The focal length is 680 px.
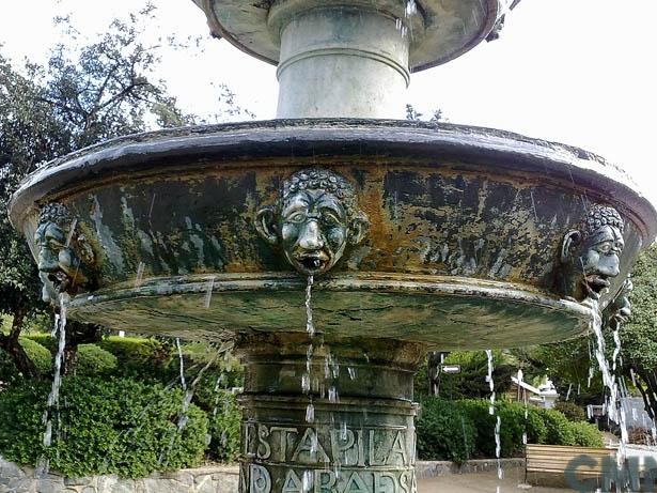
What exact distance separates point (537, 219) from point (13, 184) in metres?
9.30

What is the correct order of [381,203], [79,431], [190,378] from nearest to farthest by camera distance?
1. [381,203]
2. [79,431]
3. [190,378]

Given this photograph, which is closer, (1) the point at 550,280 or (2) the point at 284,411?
(1) the point at 550,280

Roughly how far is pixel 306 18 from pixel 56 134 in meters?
8.28

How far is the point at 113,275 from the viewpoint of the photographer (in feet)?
7.26

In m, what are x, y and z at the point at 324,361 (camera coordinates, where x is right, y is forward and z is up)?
(-0.02, 2.83, -0.48)

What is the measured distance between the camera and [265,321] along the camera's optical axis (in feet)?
7.90

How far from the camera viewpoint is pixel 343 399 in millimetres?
2773

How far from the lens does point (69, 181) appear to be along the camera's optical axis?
7.02 ft

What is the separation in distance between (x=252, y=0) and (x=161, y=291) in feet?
6.84

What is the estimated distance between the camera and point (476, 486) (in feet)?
36.1

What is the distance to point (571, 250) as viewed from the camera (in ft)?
7.00

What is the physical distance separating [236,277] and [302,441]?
3.45 feet

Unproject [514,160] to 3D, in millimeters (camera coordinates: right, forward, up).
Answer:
(518, 1885, 238)

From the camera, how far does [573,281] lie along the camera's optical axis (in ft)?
7.09

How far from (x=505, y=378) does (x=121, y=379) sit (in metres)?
15.8

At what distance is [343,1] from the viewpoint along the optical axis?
3223 millimetres

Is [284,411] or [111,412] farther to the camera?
[111,412]

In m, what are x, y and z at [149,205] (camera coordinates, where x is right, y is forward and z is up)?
(-0.53, 2.02, 0.12)

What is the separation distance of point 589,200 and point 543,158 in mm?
308

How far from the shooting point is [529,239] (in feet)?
6.72

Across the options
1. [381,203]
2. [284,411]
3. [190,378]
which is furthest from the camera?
[190,378]

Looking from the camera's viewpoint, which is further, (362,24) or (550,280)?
(362,24)
